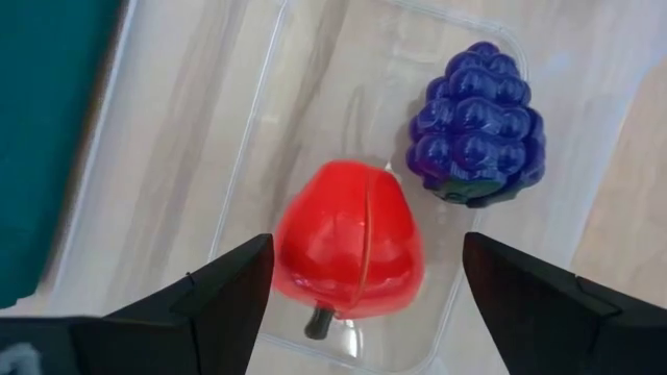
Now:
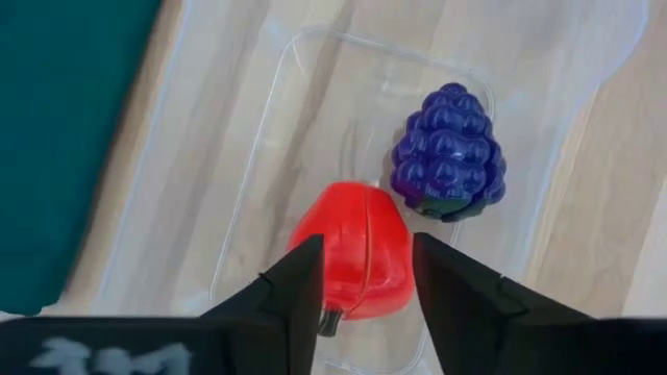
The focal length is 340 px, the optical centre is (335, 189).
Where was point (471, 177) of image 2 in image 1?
[507, 155]
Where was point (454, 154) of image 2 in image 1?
[487, 127]
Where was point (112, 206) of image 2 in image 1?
[90, 189]
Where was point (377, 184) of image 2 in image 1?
[389, 163]
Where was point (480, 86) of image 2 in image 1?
[512, 48]
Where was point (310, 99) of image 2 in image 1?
[311, 64]
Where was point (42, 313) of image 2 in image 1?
[19, 305]
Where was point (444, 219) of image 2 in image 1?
[470, 204]
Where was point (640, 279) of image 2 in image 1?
out of view
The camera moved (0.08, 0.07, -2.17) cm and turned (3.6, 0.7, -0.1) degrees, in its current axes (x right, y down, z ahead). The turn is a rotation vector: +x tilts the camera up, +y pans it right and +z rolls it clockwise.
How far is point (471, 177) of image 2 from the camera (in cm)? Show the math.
Match in image 1: (507, 155)
Lens distortion: small
Corrected for the turn = (507, 155) rotated by (-3.6, -0.7, 0.1) degrees = (501, 177)
Disparity in x = 501 − 471 = 30 px
Pixels from centre = 501 − 335 = 166 px
Depth = (focal length × move right − pixels from centre × move ahead) / disparity = (340 × 0.08 − 166 × (-2.17)) / 30 = (27.2 − (-360.22)) / 30 = 387.42 / 30 = 12.9 cm
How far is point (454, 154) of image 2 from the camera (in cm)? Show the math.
Match in image 1: (487, 127)
Lens distortion: small
Corrected for the turn = (487, 127) rotated by (-3.6, -0.7, 0.1) degrees = (481, 149)
Disparity in x = 481 − 454 = 27 px
Pixels from centre = 481 − 335 = 146 px
Depth = (focal length × move right − pixels from centre × move ahead) / disparity = (340 × 0.08 − 146 × (-2.17)) / 27 = (27.2 − (-316.82)) / 27 = 344.02 / 27 = 12.7 cm
